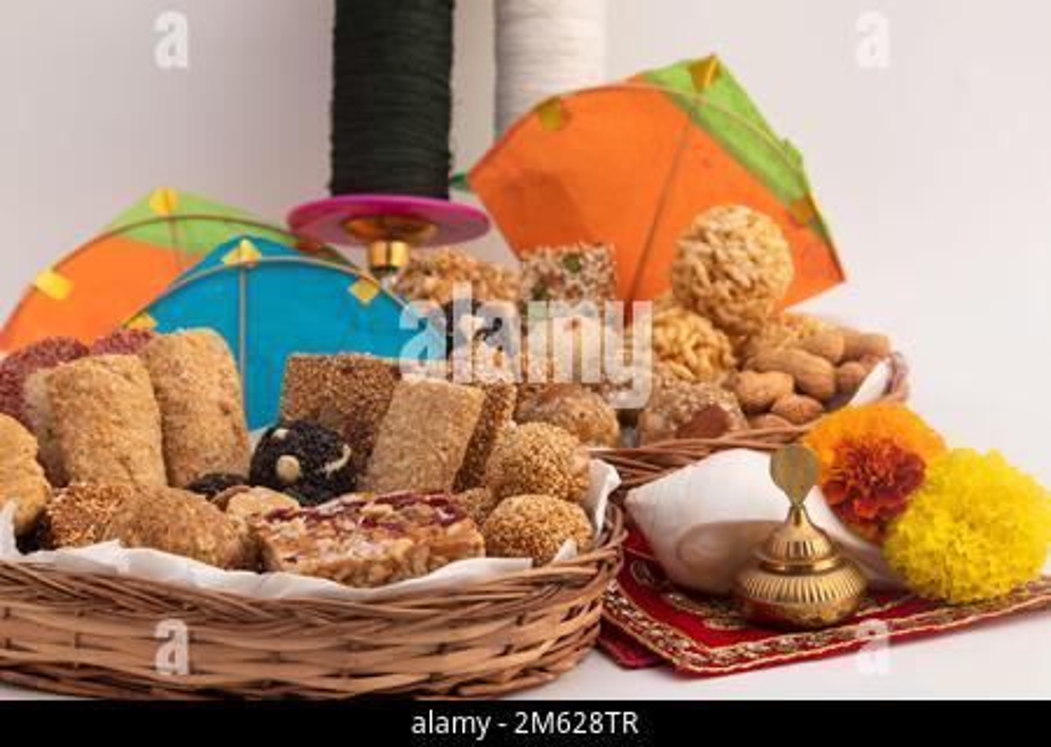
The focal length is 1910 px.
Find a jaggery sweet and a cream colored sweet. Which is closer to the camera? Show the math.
Jaggery sweet: pixel (370, 538), depth ≈ 69.9 cm
Cream colored sweet: pixel (197, 405), depth ≈ 82.0 cm
Depths: 69.9 < 82.0
Answer: jaggery sweet
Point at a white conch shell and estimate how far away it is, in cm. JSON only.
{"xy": [736, 514], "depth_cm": 77.1}
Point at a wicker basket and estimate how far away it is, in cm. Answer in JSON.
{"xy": [701, 449], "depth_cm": 84.0}
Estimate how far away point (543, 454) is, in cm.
75.4
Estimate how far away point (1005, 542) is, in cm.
77.2
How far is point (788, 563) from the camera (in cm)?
75.0
